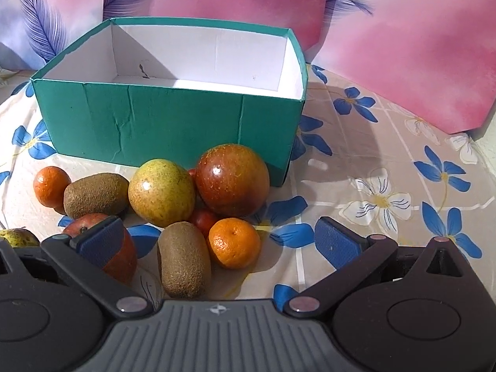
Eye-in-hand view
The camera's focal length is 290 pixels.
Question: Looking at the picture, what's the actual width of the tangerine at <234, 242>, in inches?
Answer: About 1.7 inches.

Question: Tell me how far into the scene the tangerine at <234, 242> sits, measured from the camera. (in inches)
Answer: 8.9 inches from the camera.

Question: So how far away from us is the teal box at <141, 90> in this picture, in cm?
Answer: Somewhere near 25.3 centimetres.

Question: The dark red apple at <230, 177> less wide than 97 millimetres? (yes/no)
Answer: Yes.

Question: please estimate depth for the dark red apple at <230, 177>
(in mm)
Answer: Roughly 240 millimetres.

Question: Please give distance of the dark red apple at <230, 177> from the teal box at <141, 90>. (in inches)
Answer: approx 4.4 inches

